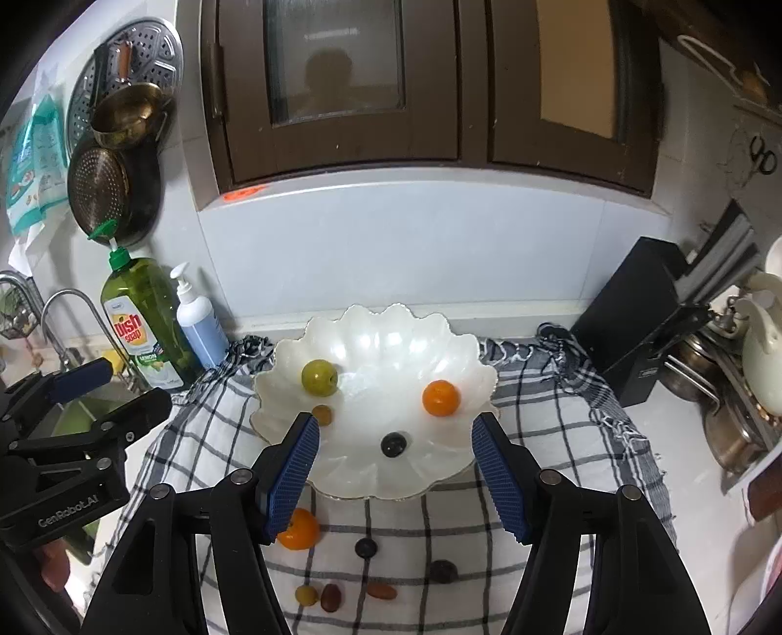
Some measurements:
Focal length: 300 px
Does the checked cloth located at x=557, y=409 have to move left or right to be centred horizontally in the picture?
Left.
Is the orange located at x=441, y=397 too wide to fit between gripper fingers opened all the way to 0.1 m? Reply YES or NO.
NO.
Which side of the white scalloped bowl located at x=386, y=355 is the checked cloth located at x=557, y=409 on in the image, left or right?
Right.
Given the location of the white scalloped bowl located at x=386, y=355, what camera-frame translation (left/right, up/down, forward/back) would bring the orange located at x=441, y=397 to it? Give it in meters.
0.066 m left, 0.044 m up and 0.086 m forward.
